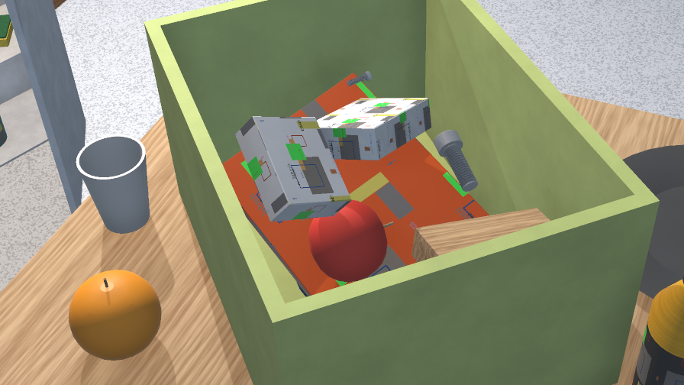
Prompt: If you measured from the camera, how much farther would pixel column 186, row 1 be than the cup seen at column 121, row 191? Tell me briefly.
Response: 178.0 centimeters farther.

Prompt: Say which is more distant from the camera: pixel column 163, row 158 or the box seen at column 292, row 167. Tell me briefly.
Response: That would be pixel column 163, row 158.

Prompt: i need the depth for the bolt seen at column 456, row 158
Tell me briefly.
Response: Estimated at 94.2 centimeters.

